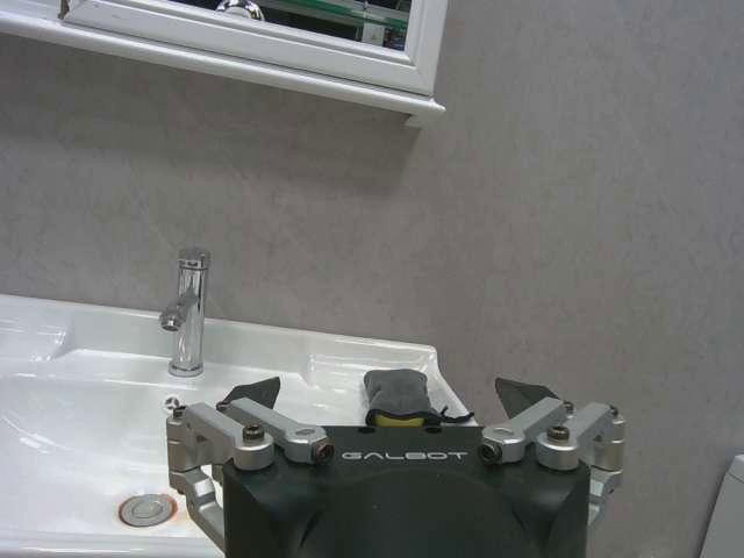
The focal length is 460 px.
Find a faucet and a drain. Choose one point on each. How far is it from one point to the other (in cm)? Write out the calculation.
Faucet: pixel (181, 319), depth ≈ 57.7 cm
Drain: pixel (145, 510), depth ≈ 57.4 cm
Offset across the image ≈ 24.9 cm
Depth offset = 57.7 − 57.4 = 0.3 cm
Straight-line distance = √(offset across the image² + depth offset²) = √(24.9² + 0.3²) = 24.9 cm
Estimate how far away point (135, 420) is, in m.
0.636
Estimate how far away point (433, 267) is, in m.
0.798
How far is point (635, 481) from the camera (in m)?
0.935
